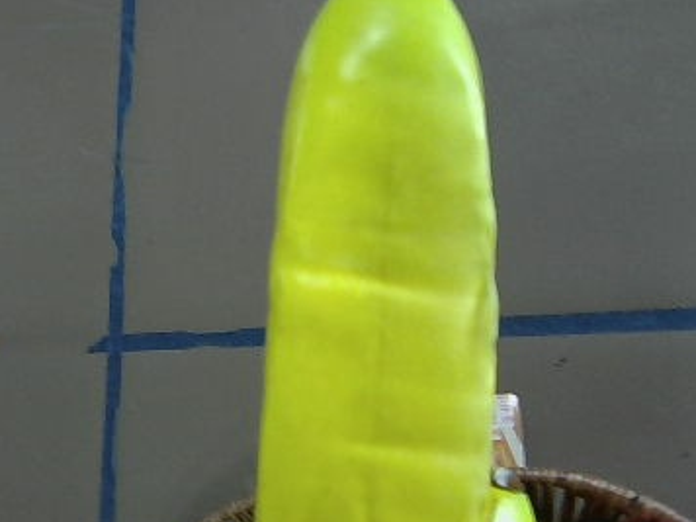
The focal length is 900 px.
Looking through the camera, pixel x=329, y=495 is about 0.101 meters away.
A straight line from pixel x=560, y=85 to pixel x=343, y=489 would be 0.396 meters long.
Taking depth into account, pixel x=329, y=495 and pixel x=40, y=343 are 0.460 meters apart.
